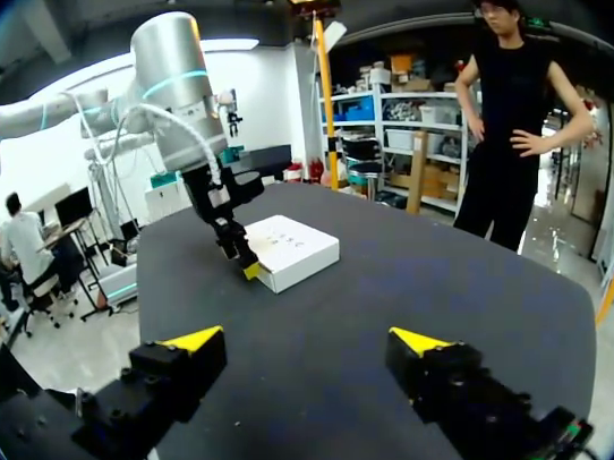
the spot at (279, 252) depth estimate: 0.41m
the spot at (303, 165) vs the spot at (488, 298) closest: the spot at (488, 298)
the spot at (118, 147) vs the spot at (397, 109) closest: the spot at (118, 147)
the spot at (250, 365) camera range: 0.24m
